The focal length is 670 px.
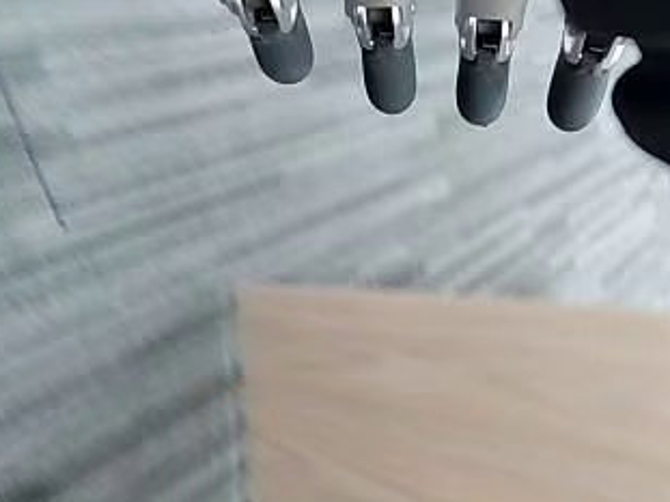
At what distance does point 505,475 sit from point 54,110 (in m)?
0.531

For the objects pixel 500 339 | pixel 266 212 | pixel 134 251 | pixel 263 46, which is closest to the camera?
pixel 263 46

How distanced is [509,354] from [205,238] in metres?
0.409

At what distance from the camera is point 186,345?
0.773 metres

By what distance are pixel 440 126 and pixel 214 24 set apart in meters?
0.400

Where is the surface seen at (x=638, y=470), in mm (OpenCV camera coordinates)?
(207, 150, 430)

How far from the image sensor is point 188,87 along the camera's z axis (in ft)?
2.548

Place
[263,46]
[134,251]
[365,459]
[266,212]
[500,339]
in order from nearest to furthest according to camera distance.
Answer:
1. [263,46]
2. [500,339]
3. [365,459]
4. [134,251]
5. [266,212]

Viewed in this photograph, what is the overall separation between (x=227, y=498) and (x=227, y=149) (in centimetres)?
40.8

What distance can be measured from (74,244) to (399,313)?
0.331m

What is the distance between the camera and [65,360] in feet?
2.273

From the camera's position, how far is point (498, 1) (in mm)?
146

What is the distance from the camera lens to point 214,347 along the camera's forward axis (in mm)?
795

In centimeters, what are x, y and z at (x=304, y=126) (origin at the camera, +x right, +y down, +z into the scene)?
(-3.5, -16.0, 88.1)

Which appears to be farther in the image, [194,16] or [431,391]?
[194,16]

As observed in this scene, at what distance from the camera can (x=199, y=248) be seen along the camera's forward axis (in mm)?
783

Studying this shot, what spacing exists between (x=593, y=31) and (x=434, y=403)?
1.743 ft

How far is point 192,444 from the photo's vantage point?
0.780m

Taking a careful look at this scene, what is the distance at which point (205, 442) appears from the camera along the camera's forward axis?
79.0cm

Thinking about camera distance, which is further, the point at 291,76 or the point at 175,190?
the point at 175,190

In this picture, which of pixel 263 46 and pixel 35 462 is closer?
pixel 263 46

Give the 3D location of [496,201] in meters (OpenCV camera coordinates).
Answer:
(0.285, -0.088, 1.156)

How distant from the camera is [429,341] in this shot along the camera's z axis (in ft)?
1.841
